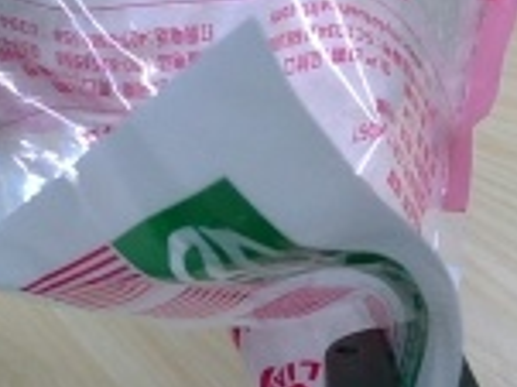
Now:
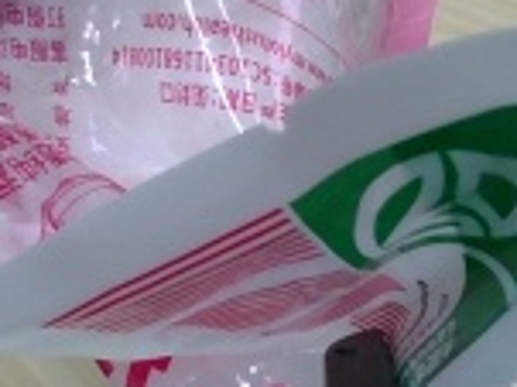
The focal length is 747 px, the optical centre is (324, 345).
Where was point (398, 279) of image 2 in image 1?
moved
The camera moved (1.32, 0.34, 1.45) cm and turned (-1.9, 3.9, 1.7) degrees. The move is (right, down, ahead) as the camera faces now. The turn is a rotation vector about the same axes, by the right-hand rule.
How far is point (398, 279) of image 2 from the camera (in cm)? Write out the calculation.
Same point in image 1: it moved, so can't triangulate
Depth ~ 9.4 cm
